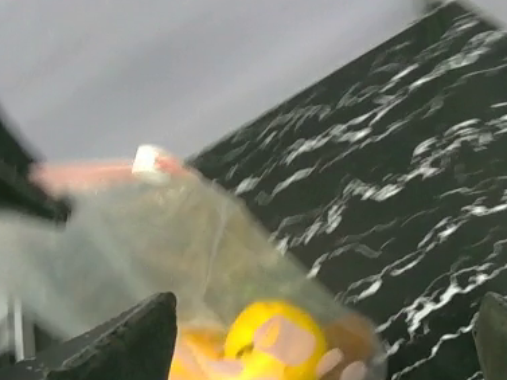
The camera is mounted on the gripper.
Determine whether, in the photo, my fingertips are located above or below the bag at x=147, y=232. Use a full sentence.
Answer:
In the photo, the fingertips are below the bag at x=147, y=232.
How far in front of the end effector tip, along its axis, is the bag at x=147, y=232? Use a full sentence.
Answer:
Ignoring sideways offset, the bag at x=147, y=232 is ahead of the fingertips along the approach axis by 9.6cm.
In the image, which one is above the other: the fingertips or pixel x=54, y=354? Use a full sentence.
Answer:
In the image, the fingertips are above pixel x=54, y=354.
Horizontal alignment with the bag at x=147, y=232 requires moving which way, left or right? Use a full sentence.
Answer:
To grasp the bag at x=147, y=232, the jaws have to slide left.
